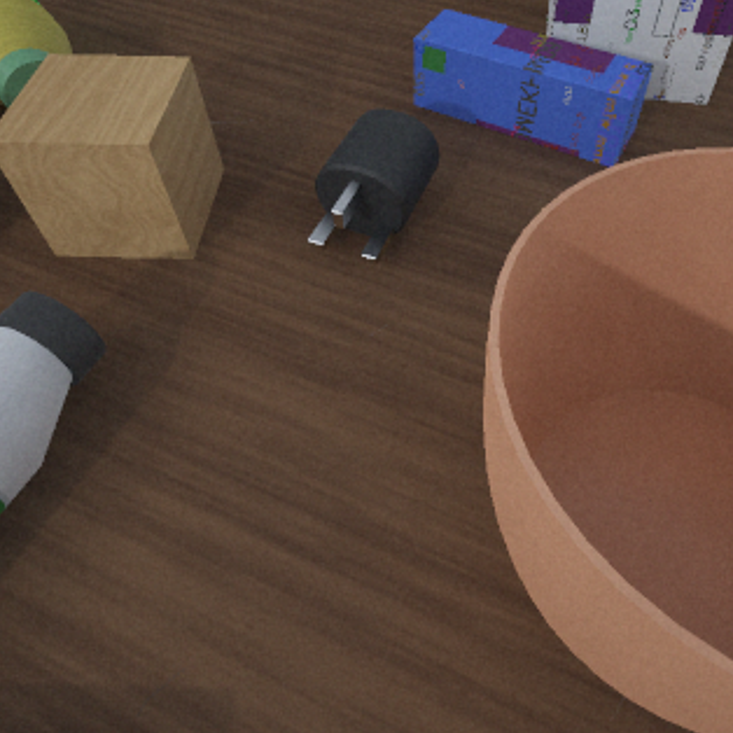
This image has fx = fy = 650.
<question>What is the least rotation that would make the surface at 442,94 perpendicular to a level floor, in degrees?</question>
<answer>0</answer>
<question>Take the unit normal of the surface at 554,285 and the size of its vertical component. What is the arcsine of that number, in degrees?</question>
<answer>5</answer>
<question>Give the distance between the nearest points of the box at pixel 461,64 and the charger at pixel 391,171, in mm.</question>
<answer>48</answer>
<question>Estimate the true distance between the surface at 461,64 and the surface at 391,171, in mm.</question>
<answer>83</answer>
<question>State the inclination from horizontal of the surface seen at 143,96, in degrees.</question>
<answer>0</answer>
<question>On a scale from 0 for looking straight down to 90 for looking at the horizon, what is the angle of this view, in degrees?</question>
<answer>34</answer>
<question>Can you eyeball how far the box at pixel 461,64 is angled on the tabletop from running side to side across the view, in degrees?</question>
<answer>31</answer>
